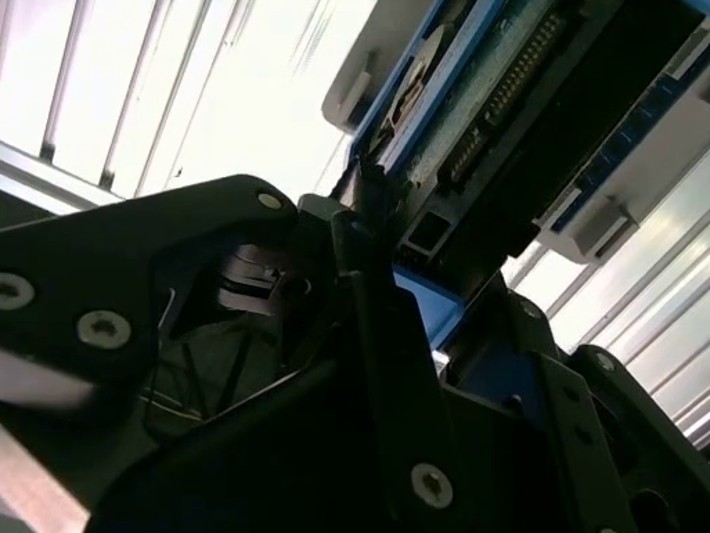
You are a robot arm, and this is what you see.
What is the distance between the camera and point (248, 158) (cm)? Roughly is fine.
approximately 36 cm
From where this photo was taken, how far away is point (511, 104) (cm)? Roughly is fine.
approximately 11 cm
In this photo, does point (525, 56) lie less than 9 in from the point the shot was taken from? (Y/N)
Y
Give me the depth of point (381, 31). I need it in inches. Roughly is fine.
approximately 12 in
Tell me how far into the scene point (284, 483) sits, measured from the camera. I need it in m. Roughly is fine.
approximately 0.07 m
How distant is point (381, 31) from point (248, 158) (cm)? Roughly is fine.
approximately 12 cm
